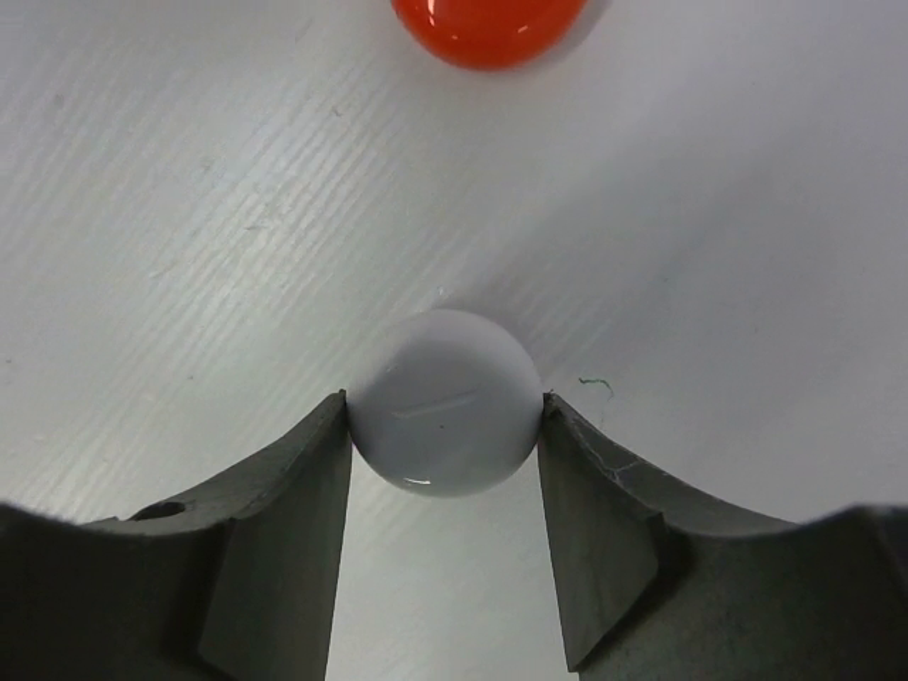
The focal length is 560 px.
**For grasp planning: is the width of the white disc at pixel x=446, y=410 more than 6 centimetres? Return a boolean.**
False

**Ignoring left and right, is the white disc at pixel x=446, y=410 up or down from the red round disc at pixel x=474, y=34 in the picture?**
Down.

